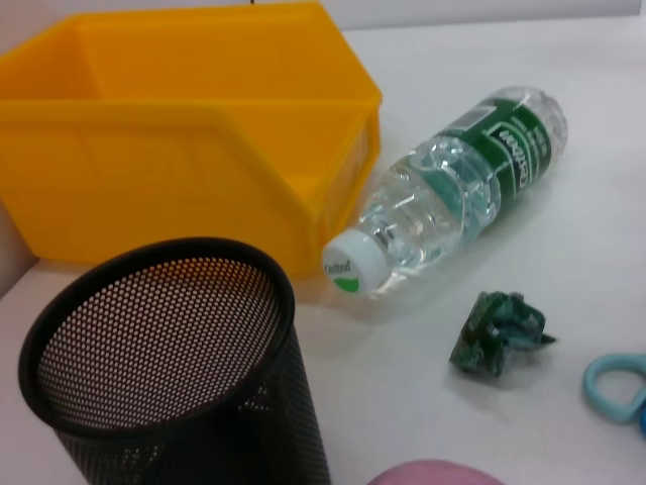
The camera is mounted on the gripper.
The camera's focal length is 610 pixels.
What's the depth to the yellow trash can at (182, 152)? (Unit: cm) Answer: 29.9
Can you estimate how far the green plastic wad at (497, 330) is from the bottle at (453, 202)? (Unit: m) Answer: 0.079
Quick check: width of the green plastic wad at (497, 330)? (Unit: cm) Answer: 2.7
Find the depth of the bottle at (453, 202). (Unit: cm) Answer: 31.9
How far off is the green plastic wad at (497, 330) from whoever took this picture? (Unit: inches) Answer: 10.5
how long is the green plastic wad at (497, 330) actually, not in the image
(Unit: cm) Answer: 4.4
